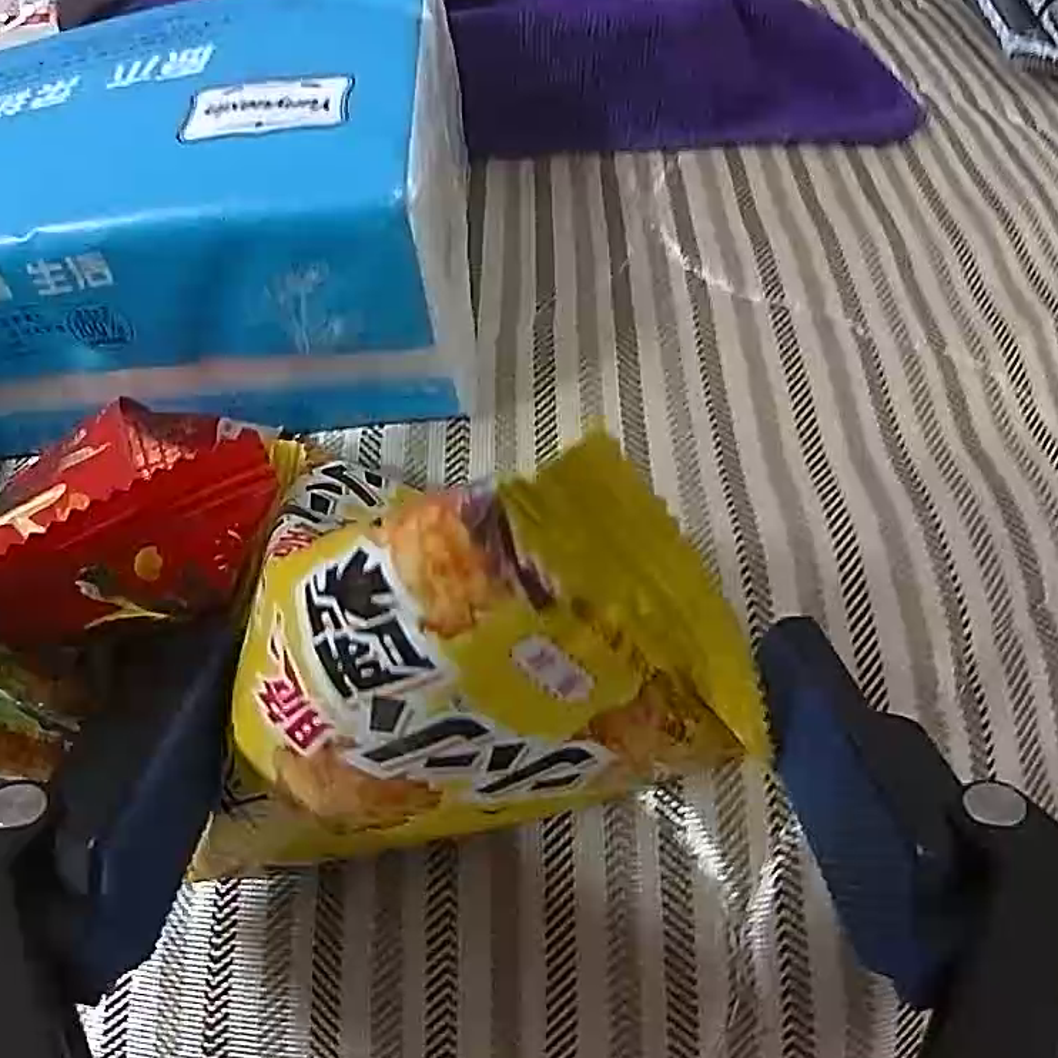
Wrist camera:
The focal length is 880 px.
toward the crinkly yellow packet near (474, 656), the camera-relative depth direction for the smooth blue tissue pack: closer
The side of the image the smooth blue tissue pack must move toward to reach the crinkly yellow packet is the right.
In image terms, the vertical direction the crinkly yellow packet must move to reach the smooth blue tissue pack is up.
